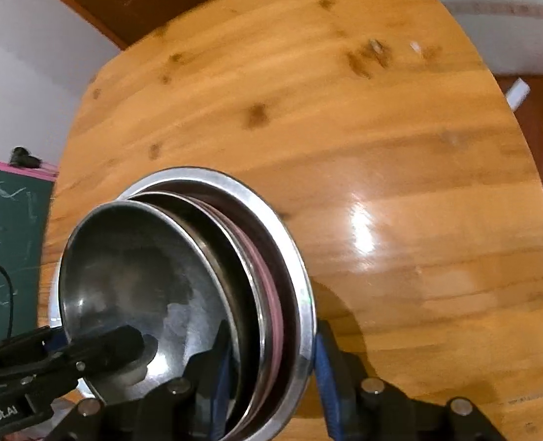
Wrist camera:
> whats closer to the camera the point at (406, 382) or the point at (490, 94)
the point at (406, 382)
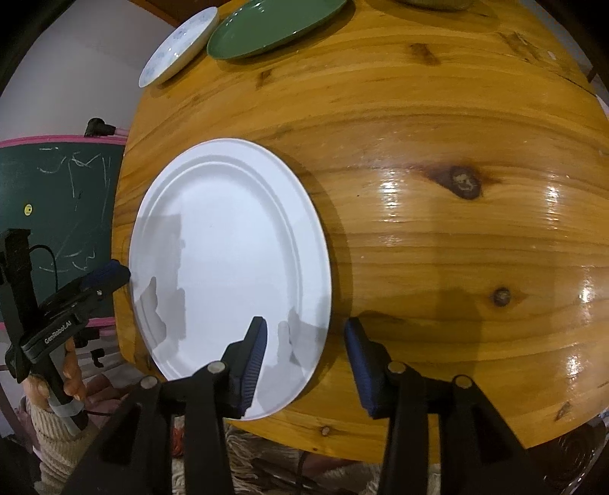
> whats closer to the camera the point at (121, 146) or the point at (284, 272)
the point at (284, 272)
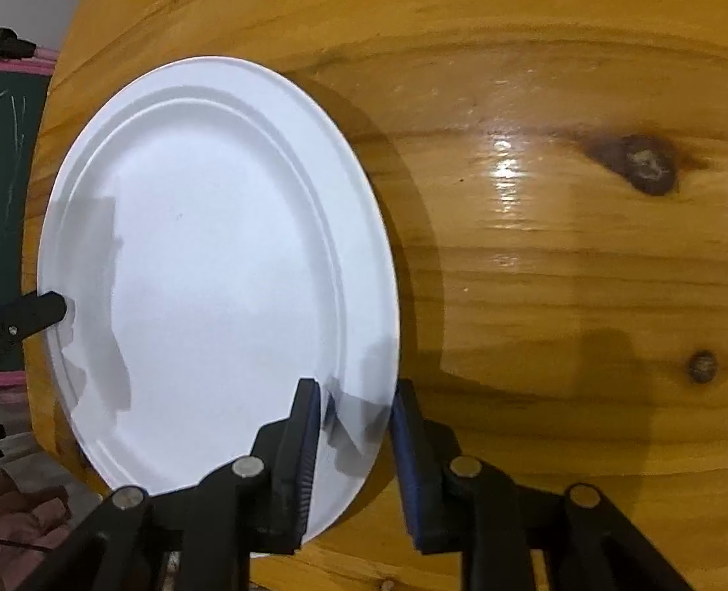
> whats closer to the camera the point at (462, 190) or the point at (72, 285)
the point at (462, 190)
